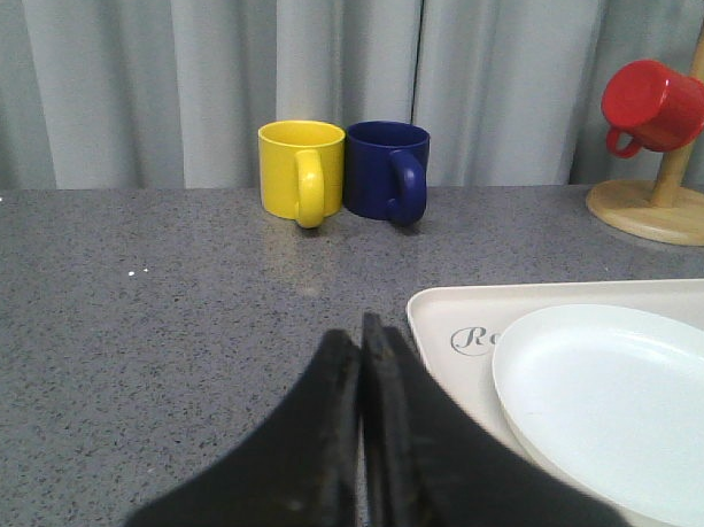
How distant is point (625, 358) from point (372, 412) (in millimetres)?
353

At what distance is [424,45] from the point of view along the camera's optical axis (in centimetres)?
59.1

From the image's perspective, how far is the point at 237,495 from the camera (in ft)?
0.21

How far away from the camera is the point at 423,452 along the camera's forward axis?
0.236ft

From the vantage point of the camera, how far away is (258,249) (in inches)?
20.59

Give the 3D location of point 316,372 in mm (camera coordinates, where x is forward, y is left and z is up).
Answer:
(100, 6, -19)

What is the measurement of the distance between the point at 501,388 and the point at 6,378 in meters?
0.31

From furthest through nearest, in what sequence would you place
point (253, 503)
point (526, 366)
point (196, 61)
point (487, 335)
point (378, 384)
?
point (196, 61) > point (487, 335) > point (526, 366) > point (378, 384) > point (253, 503)

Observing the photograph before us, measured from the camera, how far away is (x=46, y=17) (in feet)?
1.77

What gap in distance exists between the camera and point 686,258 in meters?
0.54

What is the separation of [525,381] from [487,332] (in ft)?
0.18

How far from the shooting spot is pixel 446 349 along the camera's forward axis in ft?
1.32

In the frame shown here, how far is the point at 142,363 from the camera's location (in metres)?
0.38

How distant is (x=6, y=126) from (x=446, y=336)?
546mm

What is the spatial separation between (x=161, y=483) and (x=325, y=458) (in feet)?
0.87

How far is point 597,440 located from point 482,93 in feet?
1.39

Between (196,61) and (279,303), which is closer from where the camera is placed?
(279,303)

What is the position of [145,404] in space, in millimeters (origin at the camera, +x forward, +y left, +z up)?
(350, 125, -85)

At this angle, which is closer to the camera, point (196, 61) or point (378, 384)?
point (378, 384)

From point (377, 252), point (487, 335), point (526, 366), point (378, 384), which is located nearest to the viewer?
point (378, 384)

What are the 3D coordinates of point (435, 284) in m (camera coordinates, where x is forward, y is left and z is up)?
(0.482, -0.072, -0.018)

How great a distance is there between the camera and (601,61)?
2.095 ft

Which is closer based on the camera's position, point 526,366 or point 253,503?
point 253,503
